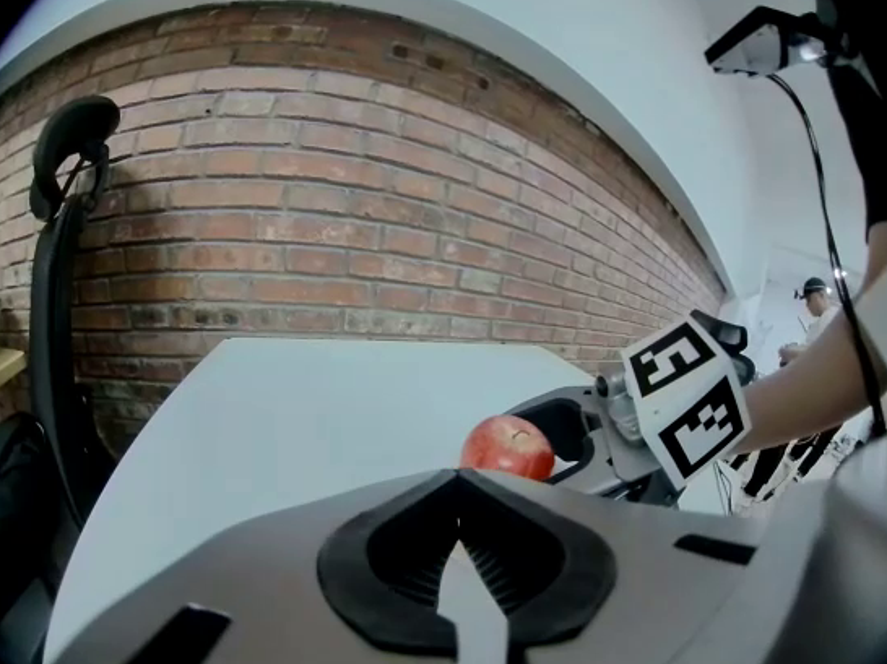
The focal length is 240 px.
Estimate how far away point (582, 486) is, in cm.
13.4
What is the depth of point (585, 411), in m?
0.189
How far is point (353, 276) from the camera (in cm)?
45.7
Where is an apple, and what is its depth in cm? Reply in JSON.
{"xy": [506, 447], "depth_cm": 17.4}
